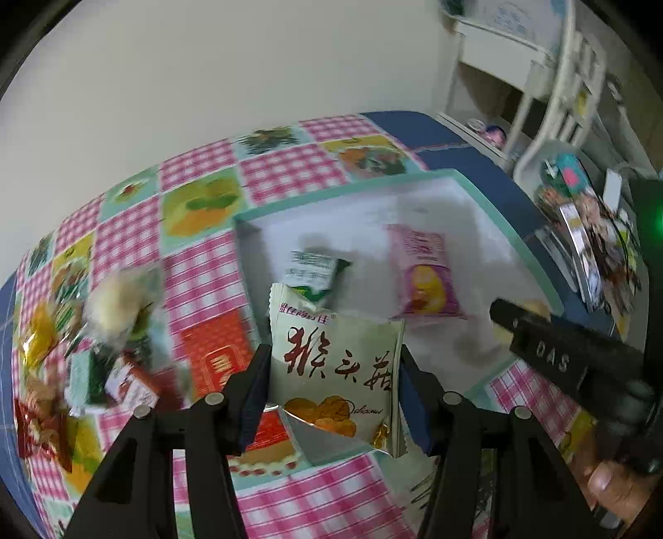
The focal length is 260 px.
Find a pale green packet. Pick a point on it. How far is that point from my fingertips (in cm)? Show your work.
Where the fingertips would meet: at (329, 351), depth: about 13.1 cm
Pale green packet: at (311, 274), depth: about 20.6 cm
Ahead = object depth - fingertip depth = 20.6 - 13.1 = 7.5 cm
Right of the fingertips: about -1.5 cm
Down from the fingertips: about -4.3 cm
Distance = sqrt(ahead^2 + right^2 + down^2) = sqrt(7.5^2 + (-1.5)^2 + (-4.3)^2) = 8.8 cm
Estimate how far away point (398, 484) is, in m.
0.145
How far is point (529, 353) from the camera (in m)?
0.085
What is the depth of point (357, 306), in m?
0.222
